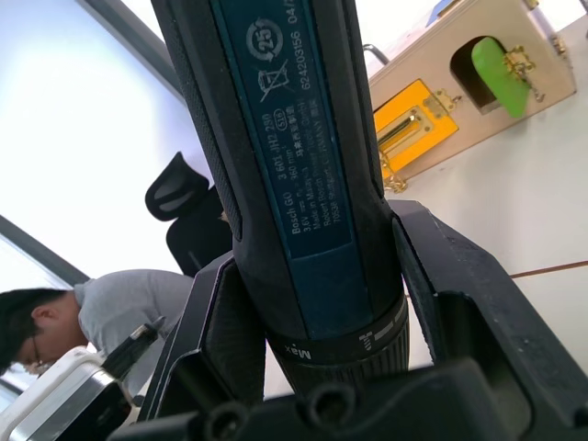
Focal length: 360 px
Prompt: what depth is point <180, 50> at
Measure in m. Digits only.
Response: 0.060

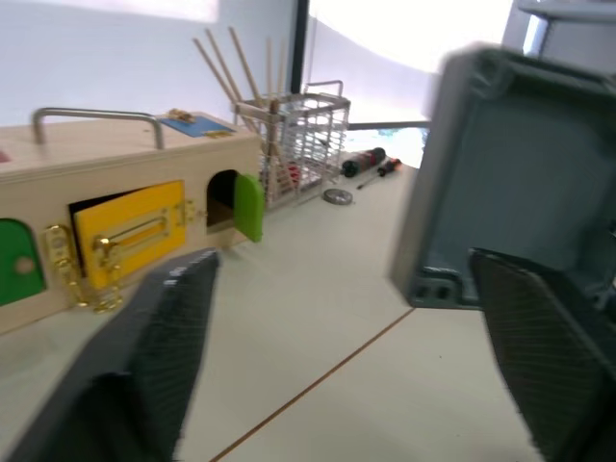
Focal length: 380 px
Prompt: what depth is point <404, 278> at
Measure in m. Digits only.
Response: 0.109

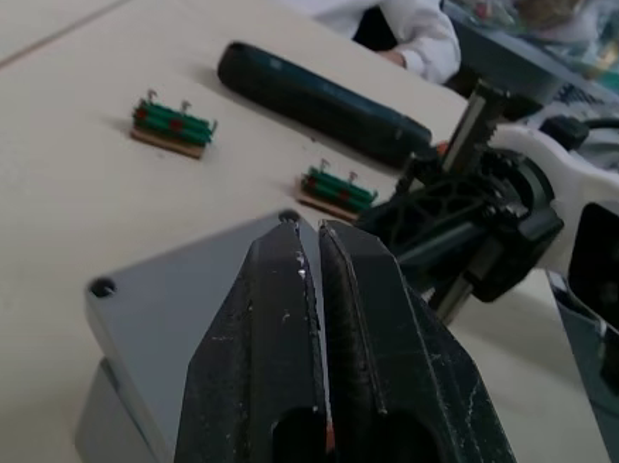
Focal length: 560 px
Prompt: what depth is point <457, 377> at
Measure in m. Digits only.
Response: 0.067

